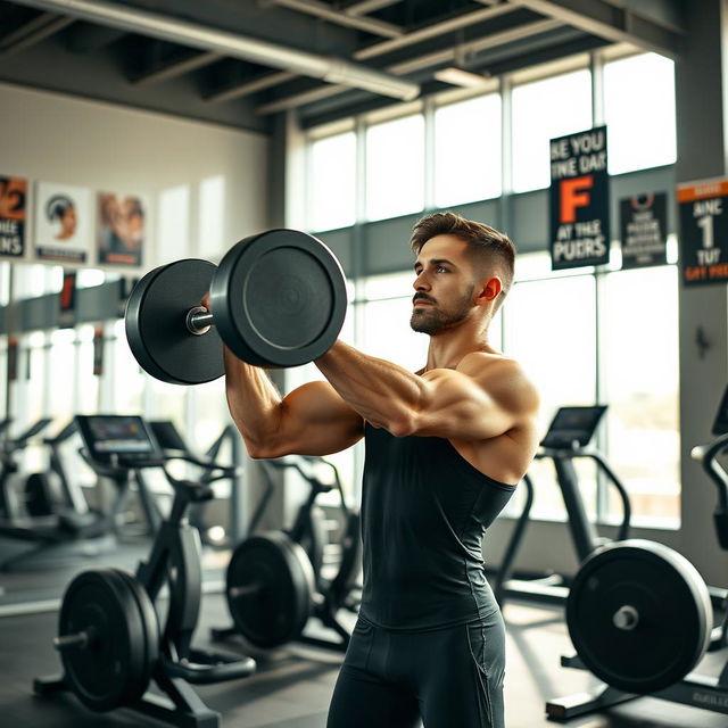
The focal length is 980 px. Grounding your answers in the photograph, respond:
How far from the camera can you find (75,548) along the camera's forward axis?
8.38 metres

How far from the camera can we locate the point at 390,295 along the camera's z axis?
9.09 metres

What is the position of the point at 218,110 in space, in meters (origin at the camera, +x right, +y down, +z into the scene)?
(-1.38, -2.41, 9.34)

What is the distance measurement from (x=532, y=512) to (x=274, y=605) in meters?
3.36

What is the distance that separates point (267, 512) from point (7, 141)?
4.29 meters

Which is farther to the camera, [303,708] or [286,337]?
[303,708]

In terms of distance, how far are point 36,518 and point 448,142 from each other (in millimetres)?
5118

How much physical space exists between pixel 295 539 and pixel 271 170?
5.08 m

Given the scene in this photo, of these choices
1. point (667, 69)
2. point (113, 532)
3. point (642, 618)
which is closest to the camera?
point (642, 618)

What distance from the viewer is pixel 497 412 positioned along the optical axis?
1.72 metres

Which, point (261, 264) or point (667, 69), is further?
point (667, 69)

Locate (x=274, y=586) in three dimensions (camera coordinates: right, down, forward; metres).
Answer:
(-0.48, 1.19, 5.24)

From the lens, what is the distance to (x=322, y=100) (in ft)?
31.6

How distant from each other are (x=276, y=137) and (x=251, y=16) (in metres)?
2.89

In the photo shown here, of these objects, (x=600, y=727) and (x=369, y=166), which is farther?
(x=369, y=166)

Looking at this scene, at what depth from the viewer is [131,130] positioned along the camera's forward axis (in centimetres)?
848

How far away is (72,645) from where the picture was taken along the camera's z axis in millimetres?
4215

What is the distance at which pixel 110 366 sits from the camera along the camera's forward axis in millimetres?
7934

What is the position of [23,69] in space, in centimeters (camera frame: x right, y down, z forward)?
(-273, -236, 786)

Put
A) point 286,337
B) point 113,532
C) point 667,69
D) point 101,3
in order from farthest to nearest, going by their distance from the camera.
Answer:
1. point 113,532
2. point 667,69
3. point 101,3
4. point 286,337

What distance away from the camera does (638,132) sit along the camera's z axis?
24.5 feet

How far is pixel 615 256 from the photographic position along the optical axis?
755 cm

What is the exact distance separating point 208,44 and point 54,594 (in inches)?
154
